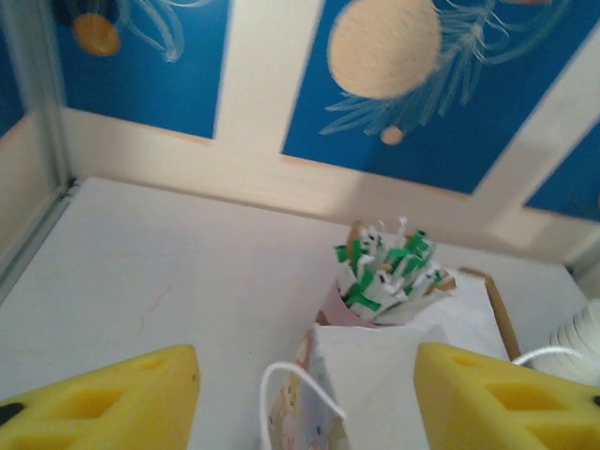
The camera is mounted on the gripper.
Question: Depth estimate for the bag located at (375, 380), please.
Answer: Close to 26.0 centimeters.

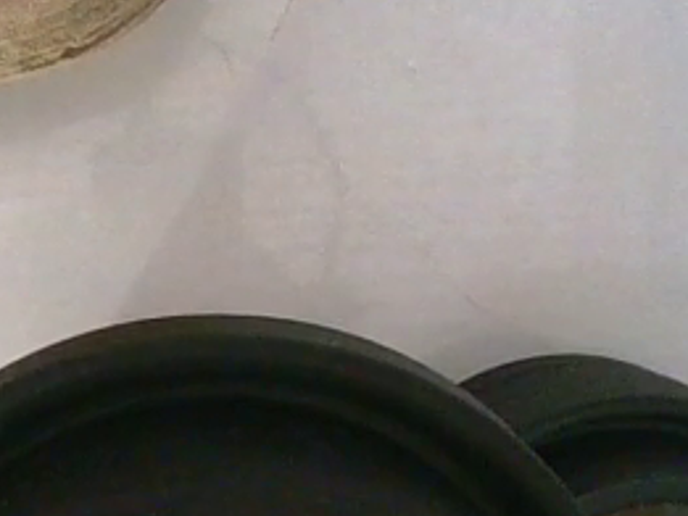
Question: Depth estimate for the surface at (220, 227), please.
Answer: Close to 20.3 centimeters.

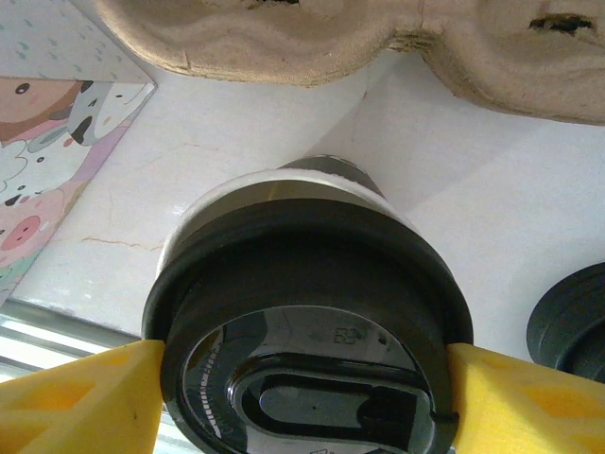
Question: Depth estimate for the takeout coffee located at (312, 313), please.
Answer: Close to 8.2 centimeters.

